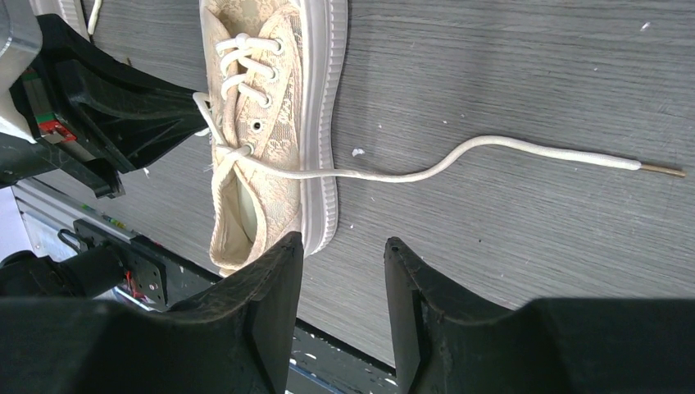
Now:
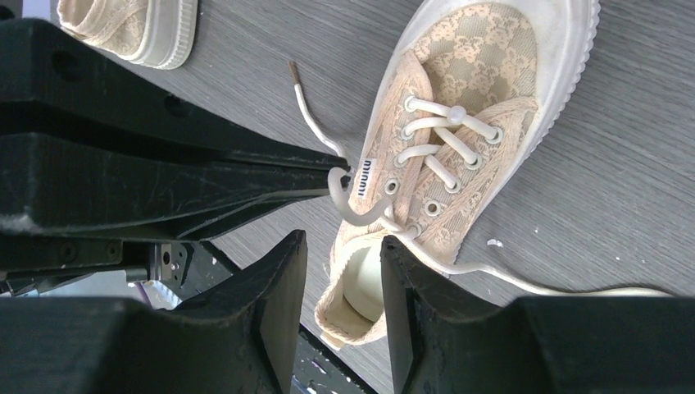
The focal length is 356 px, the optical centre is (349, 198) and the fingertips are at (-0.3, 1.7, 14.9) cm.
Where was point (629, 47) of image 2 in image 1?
out of view
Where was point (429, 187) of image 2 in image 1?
[248, 109]
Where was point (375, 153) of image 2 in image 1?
[212, 101]
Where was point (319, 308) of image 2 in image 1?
[212, 249]
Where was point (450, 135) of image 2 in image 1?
[246, 60]
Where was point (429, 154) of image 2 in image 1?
[239, 83]
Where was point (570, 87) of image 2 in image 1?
out of view
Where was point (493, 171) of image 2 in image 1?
[289, 77]
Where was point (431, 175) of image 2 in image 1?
[246, 98]
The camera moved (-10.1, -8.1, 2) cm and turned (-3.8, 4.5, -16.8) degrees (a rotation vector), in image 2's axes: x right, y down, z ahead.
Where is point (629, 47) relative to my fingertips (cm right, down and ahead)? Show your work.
In image 1: out of view, so can't triangulate
Depth ≈ 18.0 cm
Right of the camera ≈ 14.4 cm
Down from the camera ≈ -7.7 cm
Offset = (right, down, depth) - fingertips = (14.4, -7.7, 18.0) - (-0.3, 1.7, 14.9) = (14.7, -9.4, 3.1) cm
Between the fingers? no
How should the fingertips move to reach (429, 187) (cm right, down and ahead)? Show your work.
In image 1: (248, 109)
Lens distortion: small
Corrected for the turn = (248, 109) rotated by (3.8, -4.5, 16.8) degrees = (250, 50)
Parallax in x = 250 - 429 = -179 px
Pixels from centre = 250 - 349 = -99 px
Depth = (focal length * move right - pixels from centre * move ahead) / parallax = (356 * (-10.1) - (-99) * 2) / (-179) = (-3595.6 - (-198)) / (-179) = -3397.6 / (-179) = 19.0 cm
Right of the camera = (x - centre x) * depth / focal length = (429 - 349) * 19.0 / 356 = 4.3 cm
Down from the camera = (y - centre y) * depth / focal length = (187 - 198) * 19.0 / 356 = -0.6 cm
Offset = (right, down, depth) - fingertips = (4.3, -0.6, 19.0) - (-0.3, 1.7, 14.9) = (4.6, -2.3, 4.1) cm
Between the fingers? no
